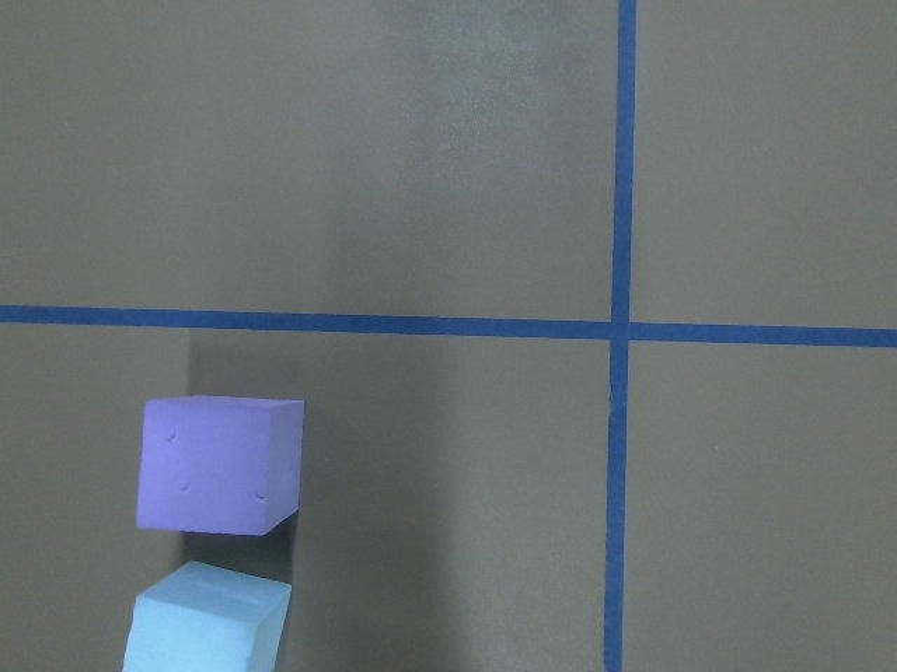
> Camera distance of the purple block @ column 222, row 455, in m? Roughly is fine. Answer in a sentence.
The depth of the purple block @ column 222, row 455 is 0.30 metres.
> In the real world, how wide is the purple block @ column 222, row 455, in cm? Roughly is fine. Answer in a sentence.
Measured across, the purple block @ column 222, row 455 comes to 8 centimetres.
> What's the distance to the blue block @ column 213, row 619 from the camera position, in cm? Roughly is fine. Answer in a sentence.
The depth of the blue block @ column 213, row 619 is 30 centimetres.
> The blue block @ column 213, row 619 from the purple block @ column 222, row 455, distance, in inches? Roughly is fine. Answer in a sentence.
The blue block @ column 213, row 619 and the purple block @ column 222, row 455 are 3 inches apart.
